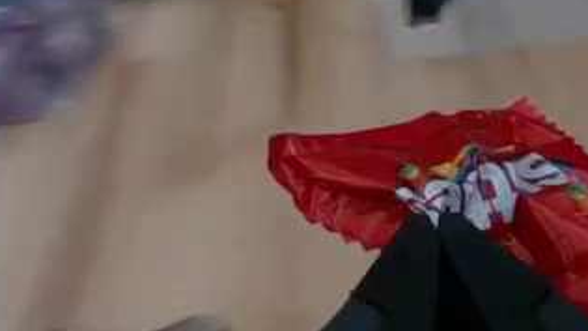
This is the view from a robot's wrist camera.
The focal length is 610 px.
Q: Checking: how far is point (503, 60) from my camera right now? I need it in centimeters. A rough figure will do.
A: 44
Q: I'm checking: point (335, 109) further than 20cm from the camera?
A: yes
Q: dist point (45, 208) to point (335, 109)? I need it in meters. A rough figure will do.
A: 0.20
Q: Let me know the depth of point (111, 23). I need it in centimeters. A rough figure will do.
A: 57
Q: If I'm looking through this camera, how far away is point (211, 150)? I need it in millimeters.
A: 428
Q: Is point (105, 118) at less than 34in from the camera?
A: yes
